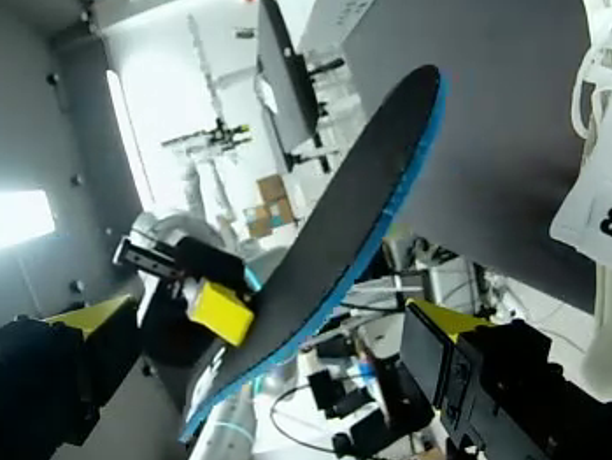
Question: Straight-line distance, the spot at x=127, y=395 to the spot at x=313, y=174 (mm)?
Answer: Somewhere around 3492 mm.

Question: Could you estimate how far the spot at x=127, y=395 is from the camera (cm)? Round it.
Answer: The camera is 382 cm from the spot at x=127, y=395.

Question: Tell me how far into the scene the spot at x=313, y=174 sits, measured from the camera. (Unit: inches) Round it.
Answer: Around 164 in.

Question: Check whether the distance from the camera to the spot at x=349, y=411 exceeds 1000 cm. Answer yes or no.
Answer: no

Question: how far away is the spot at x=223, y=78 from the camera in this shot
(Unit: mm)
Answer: It's roughly 3764 mm from the lens.

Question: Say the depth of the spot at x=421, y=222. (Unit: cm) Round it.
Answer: 65 cm.

